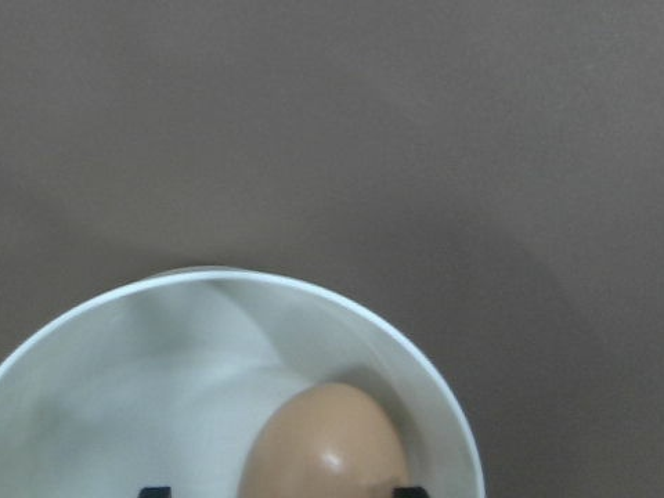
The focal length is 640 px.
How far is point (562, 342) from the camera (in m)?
0.19
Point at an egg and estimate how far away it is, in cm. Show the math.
Pixel: (329, 443)
Edges: (255, 440), (399, 440)
Apparent size = 399 − 255 = 144 px
True size ≈ 3.5 cm
Distance = focal length × true size ÷ apparent size = 640 × 3.5 ÷ 144 = 15.6 cm
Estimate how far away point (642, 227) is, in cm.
18.9
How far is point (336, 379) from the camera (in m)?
0.17
